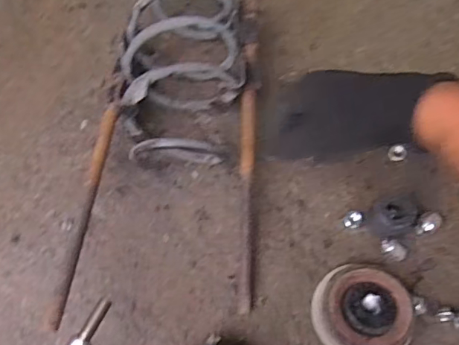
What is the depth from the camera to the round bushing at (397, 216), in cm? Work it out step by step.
Edge pixels: (367, 214), (420, 214)
Physical size across the view ≈ 5.9 cm
Apparent size = 420 − 367 = 53 px
Focal length ≈ 480 px
Depth = focal length × physical size ÷ apparent size = 480 × 5.9 ÷ 53 = 53.4 cm
